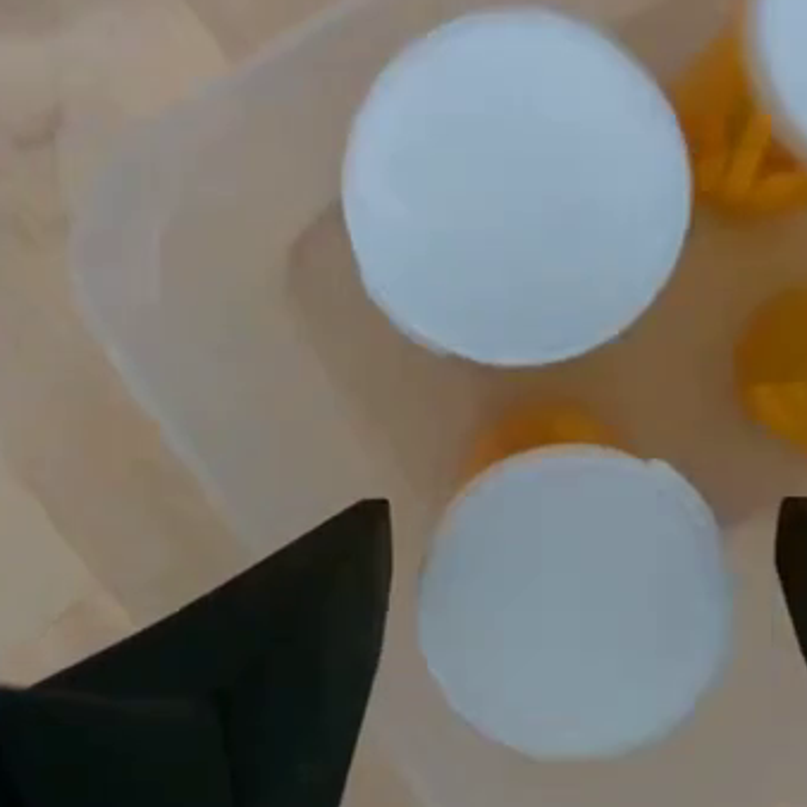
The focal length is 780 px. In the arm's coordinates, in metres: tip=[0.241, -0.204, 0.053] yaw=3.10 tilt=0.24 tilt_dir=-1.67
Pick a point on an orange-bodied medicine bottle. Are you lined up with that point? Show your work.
Orange-bodied medicine bottle: at (574, 593)
Going straight down, the gripper lands at: (580, 527)
Offset right in the picture ≈ -0.002 m
Offset up in the picture ≈ -0.009 m
Picture right, in the arm's axes = (cos(yaw), sin(yaw)) = (cos(3.10), sin(3.10)) = (-0.999, 0.042)
Picture up, in the arm's axes = (-sin(yaw), cos(yaw)) = (-0.042, -0.999)
Move = offset right · picture right + offset up · picture up = -0.002 · (-0.999, 0.042) + (-0.009) · (-0.042, -0.999) = (0.002, 0.009) m
Goal = tip + move = (0.241, -0.204) + (0.002, 0.009) = (0.243, -0.195) m
Distance to move = √(0.002² + 0.009²) = 0.009 m
Lined up (within 0.02 m)? 0.009 < 0.02, so yes
